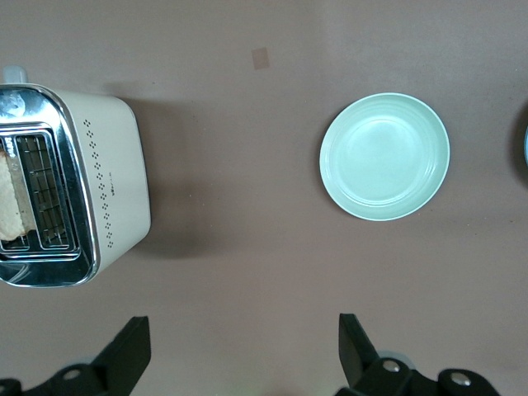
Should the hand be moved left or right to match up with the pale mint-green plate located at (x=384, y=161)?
Easy: right.
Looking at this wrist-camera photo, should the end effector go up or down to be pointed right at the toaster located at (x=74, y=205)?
Camera frame says up.
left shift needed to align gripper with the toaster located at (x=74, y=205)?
Yes.
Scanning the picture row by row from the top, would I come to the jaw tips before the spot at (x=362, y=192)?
No.
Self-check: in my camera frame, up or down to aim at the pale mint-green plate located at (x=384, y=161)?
Needs to go up.
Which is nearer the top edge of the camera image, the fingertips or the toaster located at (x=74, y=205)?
The toaster located at (x=74, y=205) is closer to the top edge than the fingertips.
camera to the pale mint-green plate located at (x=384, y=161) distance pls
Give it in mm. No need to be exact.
Maybe 513 mm.
